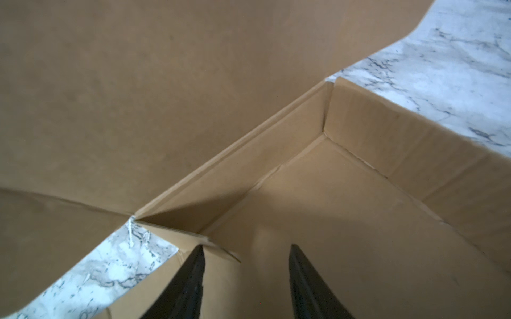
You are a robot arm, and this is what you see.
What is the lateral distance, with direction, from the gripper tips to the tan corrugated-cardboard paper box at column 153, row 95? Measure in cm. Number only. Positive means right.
-2.9
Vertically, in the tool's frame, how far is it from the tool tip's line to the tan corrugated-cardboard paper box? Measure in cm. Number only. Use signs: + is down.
-7.9
